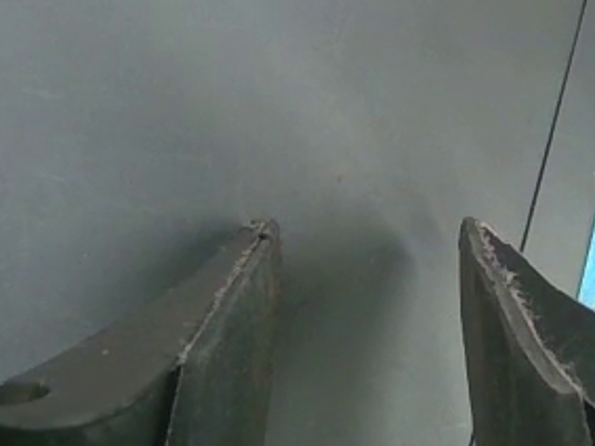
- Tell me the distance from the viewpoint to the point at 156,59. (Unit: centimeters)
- I'd estimate 15.5 cm.
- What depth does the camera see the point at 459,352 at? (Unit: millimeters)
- Approximately 166 mm.
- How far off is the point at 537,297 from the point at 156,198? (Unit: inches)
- Around 3.0 in.
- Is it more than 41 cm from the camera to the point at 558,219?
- No
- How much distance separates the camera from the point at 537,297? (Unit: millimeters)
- The point at 537,297 sits about 104 mm away.
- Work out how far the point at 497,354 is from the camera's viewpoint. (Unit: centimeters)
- The camera is 10.6 cm from the point at 497,354.
